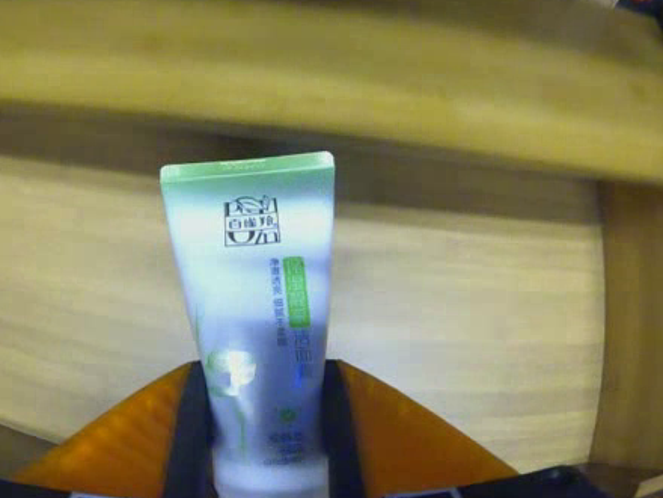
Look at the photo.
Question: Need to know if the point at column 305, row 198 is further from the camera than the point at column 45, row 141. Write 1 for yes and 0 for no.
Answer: 0

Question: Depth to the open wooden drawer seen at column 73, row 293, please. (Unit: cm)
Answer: 29.8 centimetres

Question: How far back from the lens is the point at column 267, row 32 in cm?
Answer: 23.0 centimetres

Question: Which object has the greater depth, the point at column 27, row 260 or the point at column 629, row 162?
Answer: The point at column 27, row 260

